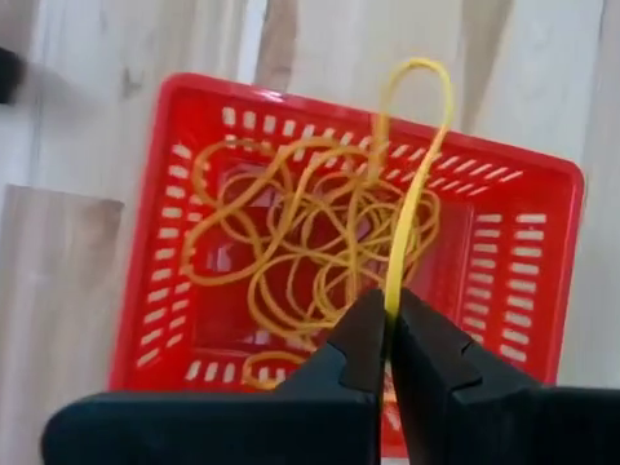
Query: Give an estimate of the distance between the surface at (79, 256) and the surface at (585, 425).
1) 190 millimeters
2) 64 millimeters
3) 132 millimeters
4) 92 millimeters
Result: 1)
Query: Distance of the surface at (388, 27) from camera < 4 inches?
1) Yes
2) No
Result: 2)
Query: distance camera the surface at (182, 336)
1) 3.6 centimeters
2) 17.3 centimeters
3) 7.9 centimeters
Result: 2)
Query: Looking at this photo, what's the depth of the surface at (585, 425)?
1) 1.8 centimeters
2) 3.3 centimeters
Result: 2)
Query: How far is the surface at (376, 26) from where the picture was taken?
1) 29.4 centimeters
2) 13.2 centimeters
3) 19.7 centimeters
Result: 3)
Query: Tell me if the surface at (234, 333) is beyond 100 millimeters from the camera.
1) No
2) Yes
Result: 2)
